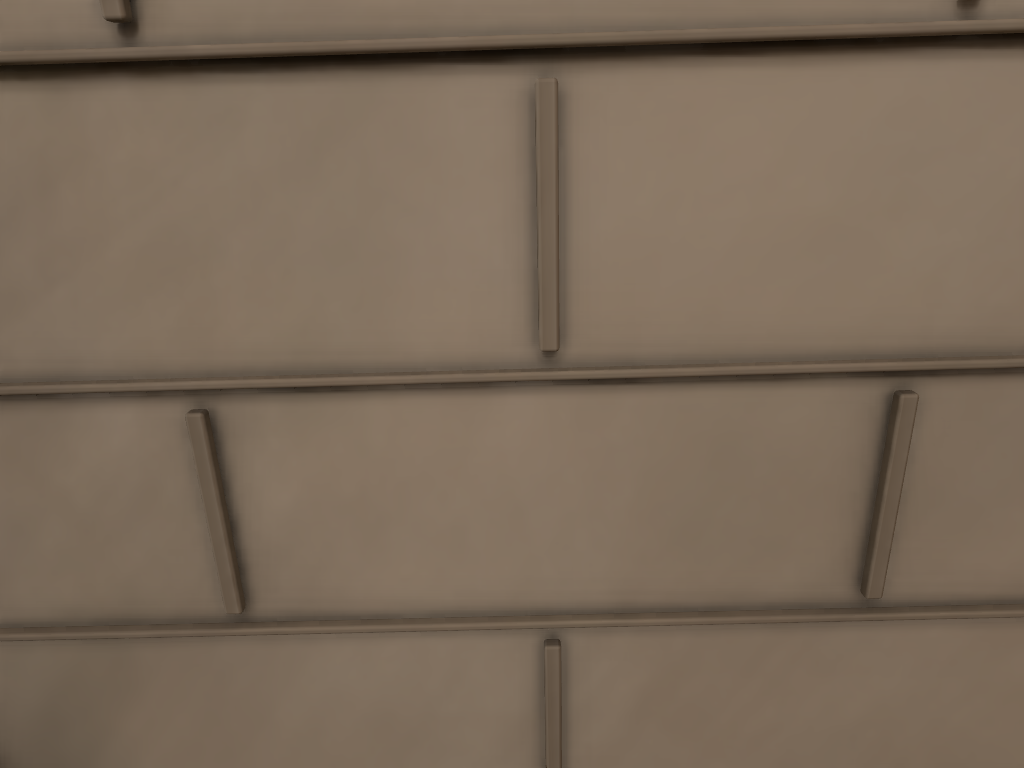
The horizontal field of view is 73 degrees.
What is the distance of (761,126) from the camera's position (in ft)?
1.017

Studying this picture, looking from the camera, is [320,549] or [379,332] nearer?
[379,332]

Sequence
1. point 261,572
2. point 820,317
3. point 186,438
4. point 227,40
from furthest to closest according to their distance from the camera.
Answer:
1. point 261,572
2. point 186,438
3. point 820,317
4. point 227,40

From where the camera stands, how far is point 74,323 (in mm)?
341

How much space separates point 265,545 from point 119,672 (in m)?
0.133

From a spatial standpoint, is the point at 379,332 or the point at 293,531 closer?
the point at 379,332

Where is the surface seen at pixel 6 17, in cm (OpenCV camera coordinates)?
(-21.7, -15.8, 29.5)

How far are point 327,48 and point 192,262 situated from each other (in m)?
0.120

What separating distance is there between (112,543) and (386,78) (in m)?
0.292

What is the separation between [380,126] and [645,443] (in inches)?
8.03

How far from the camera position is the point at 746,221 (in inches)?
12.76

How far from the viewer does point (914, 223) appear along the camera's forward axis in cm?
32.4

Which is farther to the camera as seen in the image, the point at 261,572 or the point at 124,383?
the point at 261,572

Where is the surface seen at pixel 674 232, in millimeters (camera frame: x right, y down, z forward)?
(77, -72, 326)

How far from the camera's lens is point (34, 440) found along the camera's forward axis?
36.3 cm

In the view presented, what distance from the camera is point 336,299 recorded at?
337mm

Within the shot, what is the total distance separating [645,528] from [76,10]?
1.198 ft

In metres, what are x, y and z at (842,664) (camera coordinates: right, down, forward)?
(0.199, 0.169, 0.412)

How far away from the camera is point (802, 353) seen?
13.63 inches

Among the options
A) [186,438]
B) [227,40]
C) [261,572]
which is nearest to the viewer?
[227,40]

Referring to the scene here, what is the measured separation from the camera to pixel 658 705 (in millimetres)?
423

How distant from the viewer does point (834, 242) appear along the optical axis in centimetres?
32.7
